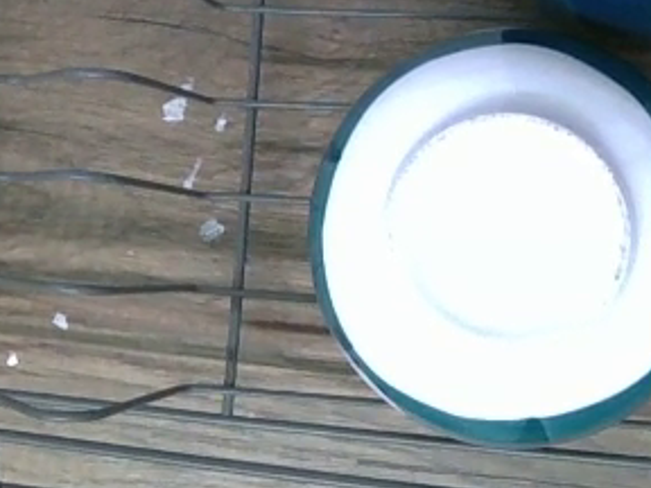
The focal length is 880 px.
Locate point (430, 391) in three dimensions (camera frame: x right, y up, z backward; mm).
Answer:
(25, -35, -215)

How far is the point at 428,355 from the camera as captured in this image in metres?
0.21

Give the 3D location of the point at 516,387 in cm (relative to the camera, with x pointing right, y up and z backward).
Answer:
(4.5, -3.3, -20.7)

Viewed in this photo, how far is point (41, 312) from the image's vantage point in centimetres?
32.4

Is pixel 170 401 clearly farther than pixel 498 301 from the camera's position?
Yes

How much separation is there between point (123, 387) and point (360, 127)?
5.84 inches

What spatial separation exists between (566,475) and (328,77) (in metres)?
0.15

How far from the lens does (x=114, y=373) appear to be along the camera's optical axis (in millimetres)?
318

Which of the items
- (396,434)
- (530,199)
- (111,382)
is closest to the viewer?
(530,199)

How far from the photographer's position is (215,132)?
0.31m

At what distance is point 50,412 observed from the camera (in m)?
0.33

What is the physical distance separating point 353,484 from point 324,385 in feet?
0.11

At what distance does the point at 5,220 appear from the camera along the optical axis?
1.067 feet

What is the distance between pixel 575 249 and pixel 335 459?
0.14 m

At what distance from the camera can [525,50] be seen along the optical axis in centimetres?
20.9

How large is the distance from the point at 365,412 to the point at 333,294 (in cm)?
8.9

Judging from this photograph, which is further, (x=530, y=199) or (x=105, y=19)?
(x=105, y=19)

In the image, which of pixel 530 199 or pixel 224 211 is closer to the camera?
pixel 530 199

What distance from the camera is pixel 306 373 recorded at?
11.93 inches

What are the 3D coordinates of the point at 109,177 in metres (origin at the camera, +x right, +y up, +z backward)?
(-0.072, 0.023, -0.301)

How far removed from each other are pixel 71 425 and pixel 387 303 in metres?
0.16

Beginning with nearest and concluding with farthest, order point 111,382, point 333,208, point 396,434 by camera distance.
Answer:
point 333,208 < point 396,434 < point 111,382

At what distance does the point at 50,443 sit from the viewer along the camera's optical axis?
1.063 feet
